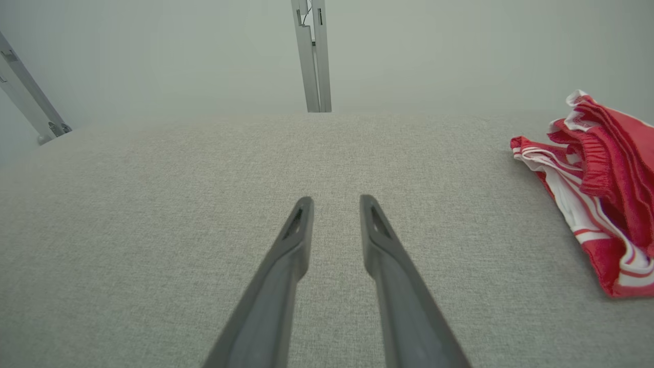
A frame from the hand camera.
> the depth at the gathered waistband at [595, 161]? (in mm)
194
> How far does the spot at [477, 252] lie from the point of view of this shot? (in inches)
8.3
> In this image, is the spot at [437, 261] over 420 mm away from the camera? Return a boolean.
False
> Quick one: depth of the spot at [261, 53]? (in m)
0.688
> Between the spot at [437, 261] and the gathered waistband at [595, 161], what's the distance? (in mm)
149
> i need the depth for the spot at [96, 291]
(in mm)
213
